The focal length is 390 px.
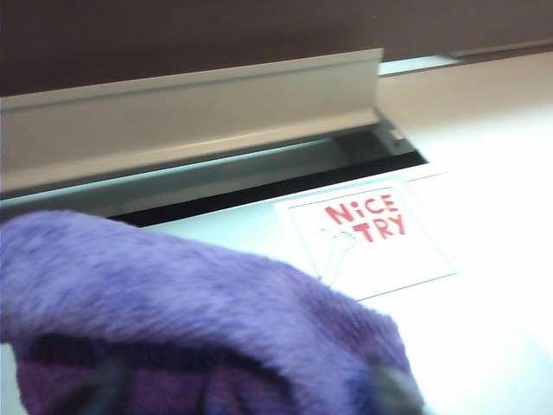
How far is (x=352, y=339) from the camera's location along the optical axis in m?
0.11

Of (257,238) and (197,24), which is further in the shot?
(197,24)

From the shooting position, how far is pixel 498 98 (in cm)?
39.8

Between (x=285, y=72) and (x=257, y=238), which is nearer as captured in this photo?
(x=257, y=238)

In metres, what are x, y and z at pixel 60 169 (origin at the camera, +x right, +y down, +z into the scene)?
(-0.174, -0.031, 0.307)

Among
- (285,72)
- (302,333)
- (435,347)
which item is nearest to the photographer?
(302,333)

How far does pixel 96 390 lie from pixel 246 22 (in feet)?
0.98

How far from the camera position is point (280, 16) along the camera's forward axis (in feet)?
1.05

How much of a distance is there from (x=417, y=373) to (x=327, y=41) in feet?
0.93

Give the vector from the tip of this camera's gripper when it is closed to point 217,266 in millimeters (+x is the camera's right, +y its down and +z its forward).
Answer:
(-11, -21, 21)

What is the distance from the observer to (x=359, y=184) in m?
0.27

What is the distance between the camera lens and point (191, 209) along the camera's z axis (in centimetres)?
26.2

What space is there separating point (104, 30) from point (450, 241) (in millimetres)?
277

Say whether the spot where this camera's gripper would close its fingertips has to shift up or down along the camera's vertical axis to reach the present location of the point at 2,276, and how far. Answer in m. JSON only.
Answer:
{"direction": "up", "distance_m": 0.018}

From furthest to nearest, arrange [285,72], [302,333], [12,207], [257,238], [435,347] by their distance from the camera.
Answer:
[285,72] → [12,207] → [257,238] → [435,347] → [302,333]

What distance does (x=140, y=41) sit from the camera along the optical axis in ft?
0.98

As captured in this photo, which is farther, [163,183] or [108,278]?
[163,183]

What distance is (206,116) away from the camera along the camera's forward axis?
326mm

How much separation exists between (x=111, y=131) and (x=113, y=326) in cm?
23.6

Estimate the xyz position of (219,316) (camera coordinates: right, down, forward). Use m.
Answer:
(-0.017, 0.028, 0.103)

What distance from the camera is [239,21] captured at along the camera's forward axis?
31.2 centimetres

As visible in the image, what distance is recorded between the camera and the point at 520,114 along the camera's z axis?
1.245ft

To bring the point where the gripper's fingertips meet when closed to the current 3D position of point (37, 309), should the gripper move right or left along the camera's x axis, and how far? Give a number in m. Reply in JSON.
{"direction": "left", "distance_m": 0.062}

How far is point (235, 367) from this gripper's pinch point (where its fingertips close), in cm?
0.8

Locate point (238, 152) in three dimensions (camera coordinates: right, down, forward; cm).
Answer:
(-3.9, -4.8, 33.8)

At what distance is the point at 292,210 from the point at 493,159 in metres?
0.19

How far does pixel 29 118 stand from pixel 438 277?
29.3 centimetres
